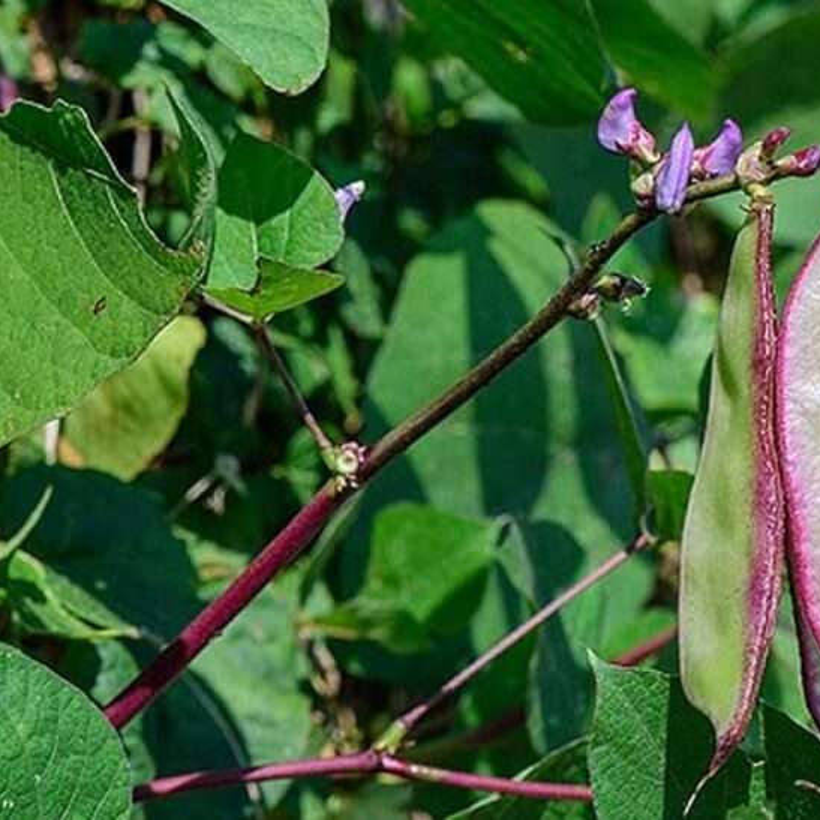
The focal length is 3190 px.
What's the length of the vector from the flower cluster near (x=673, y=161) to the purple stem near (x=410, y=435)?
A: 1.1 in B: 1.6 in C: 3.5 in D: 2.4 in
D
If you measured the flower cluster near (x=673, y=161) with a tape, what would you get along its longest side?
0.8 in.
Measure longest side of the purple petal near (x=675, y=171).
0.5 in.
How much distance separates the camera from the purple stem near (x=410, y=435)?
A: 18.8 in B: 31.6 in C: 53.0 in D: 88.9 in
A
